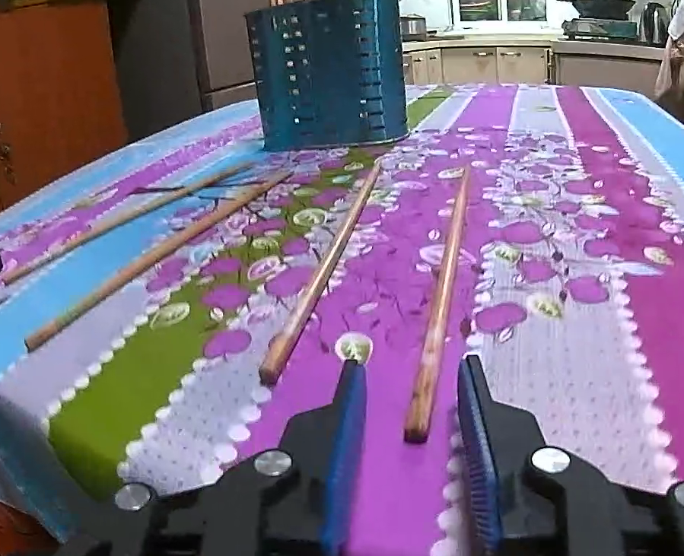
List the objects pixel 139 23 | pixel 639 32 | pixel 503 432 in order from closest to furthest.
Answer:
pixel 503 432
pixel 139 23
pixel 639 32

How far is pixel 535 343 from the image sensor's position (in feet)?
0.48

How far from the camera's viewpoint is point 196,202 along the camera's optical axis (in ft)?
1.11

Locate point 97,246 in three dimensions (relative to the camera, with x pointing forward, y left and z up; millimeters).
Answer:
(295, 172, 20)

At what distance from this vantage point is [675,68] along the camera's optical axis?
1.14m

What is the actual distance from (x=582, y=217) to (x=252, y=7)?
1144 mm

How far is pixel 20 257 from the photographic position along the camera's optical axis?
0.31 meters

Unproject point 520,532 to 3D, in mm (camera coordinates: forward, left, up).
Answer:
(62, -27, -41)

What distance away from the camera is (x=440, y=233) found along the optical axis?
0.760ft

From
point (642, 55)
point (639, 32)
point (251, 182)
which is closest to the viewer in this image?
point (251, 182)

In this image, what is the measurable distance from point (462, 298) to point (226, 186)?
0.24 meters

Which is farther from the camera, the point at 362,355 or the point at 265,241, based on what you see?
the point at 265,241

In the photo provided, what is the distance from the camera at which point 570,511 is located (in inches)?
2.37

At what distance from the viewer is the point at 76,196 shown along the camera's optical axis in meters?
0.45

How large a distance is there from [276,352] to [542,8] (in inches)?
149.97

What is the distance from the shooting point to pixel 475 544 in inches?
3.56

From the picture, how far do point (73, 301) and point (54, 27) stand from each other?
39.06 inches

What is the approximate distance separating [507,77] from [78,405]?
3231mm

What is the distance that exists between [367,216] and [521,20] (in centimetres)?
365.9

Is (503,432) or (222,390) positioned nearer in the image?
(503,432)

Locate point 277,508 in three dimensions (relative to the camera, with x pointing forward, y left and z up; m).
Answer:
(0.073, 0.012, -0.039)

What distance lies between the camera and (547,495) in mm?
68

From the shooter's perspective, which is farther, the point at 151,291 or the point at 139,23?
the point at 139,23
